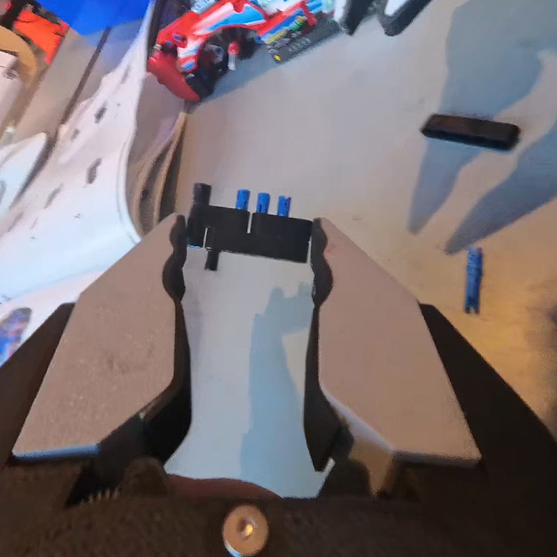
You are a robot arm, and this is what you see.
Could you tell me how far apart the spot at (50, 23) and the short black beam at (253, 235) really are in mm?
2931 millimetres
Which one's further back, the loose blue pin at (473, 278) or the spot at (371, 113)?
the spot at (371, 113)
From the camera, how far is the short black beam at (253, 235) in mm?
144 millimetres
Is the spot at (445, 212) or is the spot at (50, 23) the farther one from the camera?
the spot at (50, 23)
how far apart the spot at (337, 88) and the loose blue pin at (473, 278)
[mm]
145 millimetres
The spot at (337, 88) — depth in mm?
231 millimetres
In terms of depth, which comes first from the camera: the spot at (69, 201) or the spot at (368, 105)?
the spot at (368, 105)
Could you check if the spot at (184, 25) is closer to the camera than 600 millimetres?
yep
